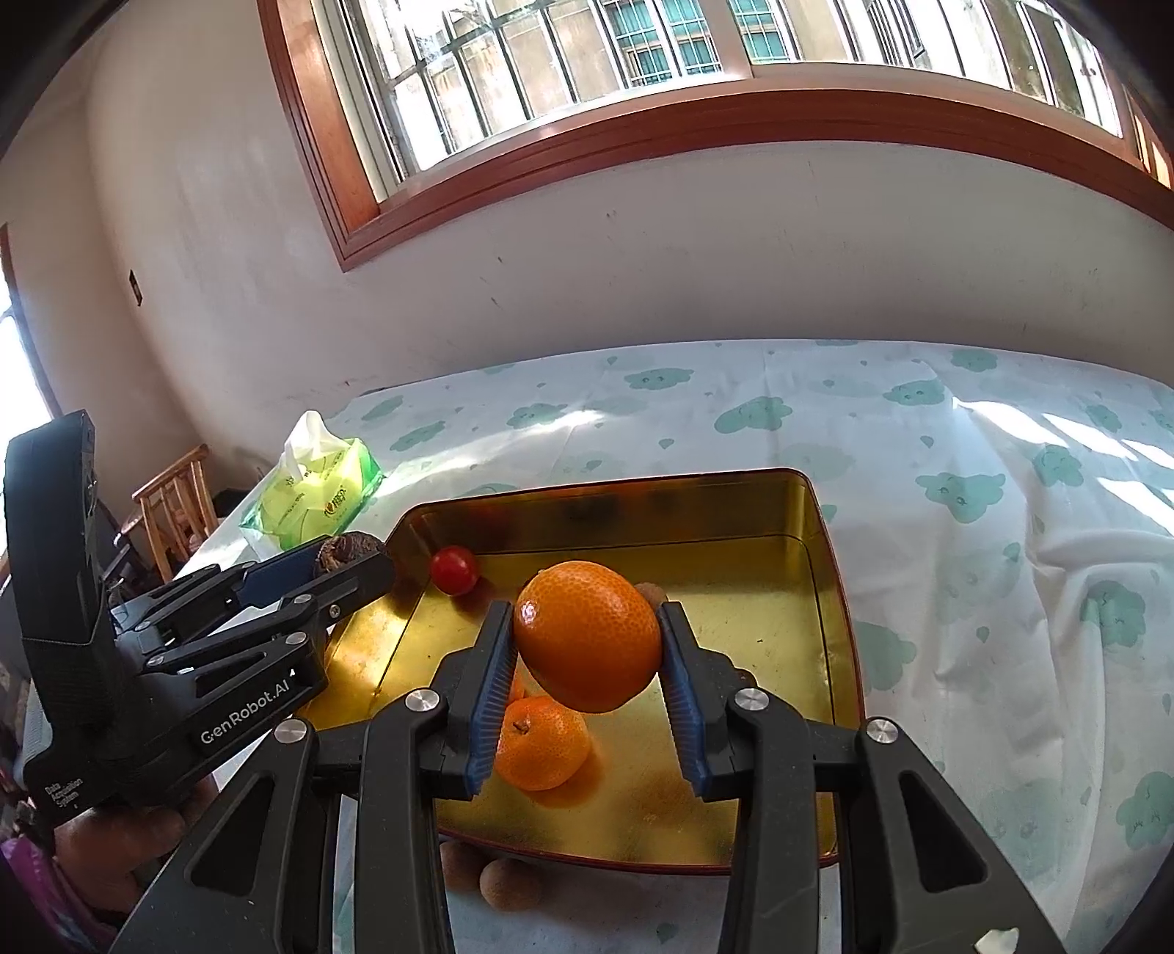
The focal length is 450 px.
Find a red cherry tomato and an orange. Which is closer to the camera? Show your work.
Red cherry tomato: at (454, 571), depth ≈ 25.8 cm
Orange: at (585, 630), depth ≈ 10.2 cm
Depths: 10.2 < 25.8
Answer: orange
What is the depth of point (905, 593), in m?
0.180
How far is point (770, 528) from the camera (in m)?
0.230
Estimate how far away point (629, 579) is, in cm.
24.7
